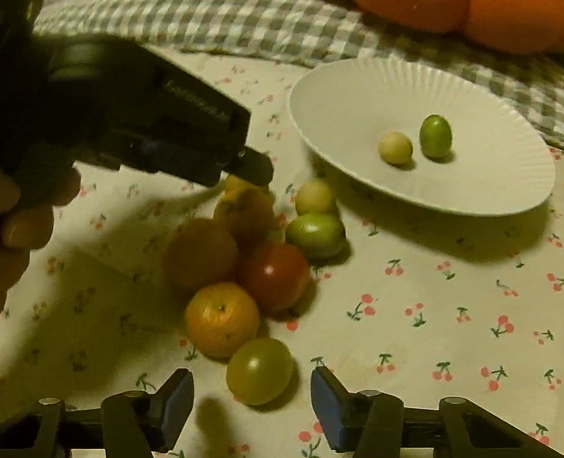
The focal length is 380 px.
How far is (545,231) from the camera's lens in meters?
0.25

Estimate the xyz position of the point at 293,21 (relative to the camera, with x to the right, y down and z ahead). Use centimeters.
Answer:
(1.6, -23.5, 39.4)

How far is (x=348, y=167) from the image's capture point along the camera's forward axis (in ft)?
0.75

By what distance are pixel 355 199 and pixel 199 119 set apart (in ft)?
0.45

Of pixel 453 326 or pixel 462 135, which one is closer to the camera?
pixel 453 326

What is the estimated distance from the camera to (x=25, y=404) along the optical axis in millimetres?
155

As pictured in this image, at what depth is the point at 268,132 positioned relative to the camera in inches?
12.11

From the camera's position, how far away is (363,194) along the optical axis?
260 mm

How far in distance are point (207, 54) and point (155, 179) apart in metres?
0.23

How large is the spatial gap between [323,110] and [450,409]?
0.25 metres

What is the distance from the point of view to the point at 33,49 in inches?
3.87

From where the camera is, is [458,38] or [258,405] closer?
[258,405]

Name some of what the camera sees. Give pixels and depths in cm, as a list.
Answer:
- white fluted plate (504,173): 25.9 cm
- yellow-green fruit (259,371): 15.5 cm
- red fruit (273,275): 18.7 cm
- small green fruit (435,137): 27.5 cm
- pale round fruit (395,148): 26.9 cm

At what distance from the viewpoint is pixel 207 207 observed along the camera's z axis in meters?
0.25

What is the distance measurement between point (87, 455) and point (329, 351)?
5.04 inches

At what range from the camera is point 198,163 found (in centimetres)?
17.9

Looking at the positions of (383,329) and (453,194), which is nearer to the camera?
(383,329)

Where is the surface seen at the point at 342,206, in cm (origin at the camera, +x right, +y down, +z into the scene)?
(3.9, -1.5, 25.1)
